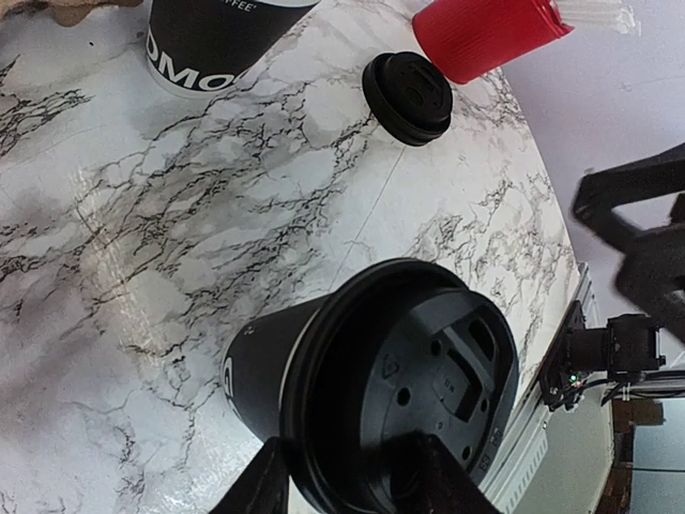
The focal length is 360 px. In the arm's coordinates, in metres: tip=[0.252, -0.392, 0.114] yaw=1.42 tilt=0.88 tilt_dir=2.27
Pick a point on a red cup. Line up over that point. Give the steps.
Red cup: at (469, 38)
Going straight down, the gripper lands at: (352, 452)
Gap right in the picture: about 0.200 m
Gap up in the picture: about 0.321 m
Picture right, in the arm's axes = (cos(yaw), sin(yaw)) = (cos(1.42), sin(1.42)) = (0.150, 0.989)
Picture up, in the arm's axes = (-sin(yaw), cos(yaw)) = (-0.989, 0.150)
Move = gap right * picture right + gap up * picture up = 0.200 * (0.150, 0.989) + 0.321 * (-0.989, 0.150) = (-0.287, 0.246) m
Target = tip + move = (0.252, -0.392) + (-0.287, 0.246) = (-0.035, -0.146) m
Distance to move = sqrt((-0.287)^2 + 0.246^2) = 0.378 m
Lined up to begin with (within 0.02 m)? 0.378 >= 0.02, so no
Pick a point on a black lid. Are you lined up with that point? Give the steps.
Black lid: at (408, 93)
Going straight down, the gripper lands at: (352, 452)
Gap right in the picture: about 0.123 m
Gap up in the picture: about 0.219 m
Picture right, in the arm's axes = (cos(yaw), sin(yaw)) = (cos(1.42), sin(1.42)) = (0.150, 0.989)
Picture up, in the arm's axes = (-sin(yaw), cos(yaw)) = (-0.989, 0.150)
Move = gap right * picture right + gap up * picture up = 0.123 * (0.150, 0.989) + 0.219 * (-0.989, 0.150) = (-0.198, 0.154) m
Target = tip + move = (0.252, -0.392) + (-0.198, 0.154) = (0.054, -0.238) m
Distance to move = sqrt((-0.198)^2 + 0.154^2) = 0.251 m
Lined up (within 0.02 m)? 0.251 >= 0.02, so no
